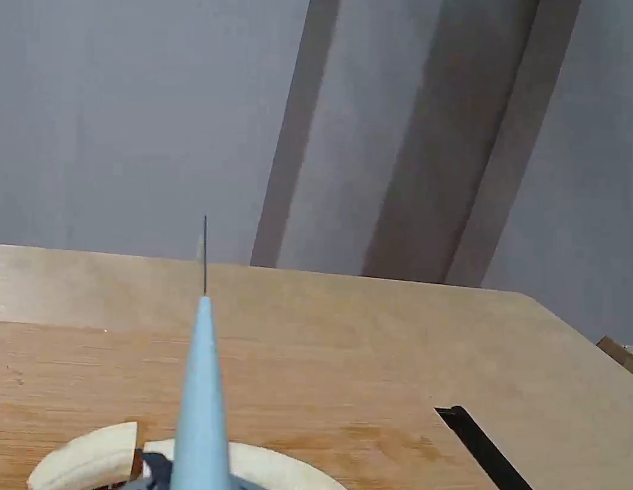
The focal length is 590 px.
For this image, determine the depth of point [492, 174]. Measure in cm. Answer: 199.0 cm
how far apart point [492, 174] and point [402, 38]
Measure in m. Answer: 0.528 m
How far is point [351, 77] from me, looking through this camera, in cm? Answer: 177.1 cm
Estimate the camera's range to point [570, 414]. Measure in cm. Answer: 49.8 cm
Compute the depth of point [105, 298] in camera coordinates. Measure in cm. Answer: 47.0 cm
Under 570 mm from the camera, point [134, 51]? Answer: No
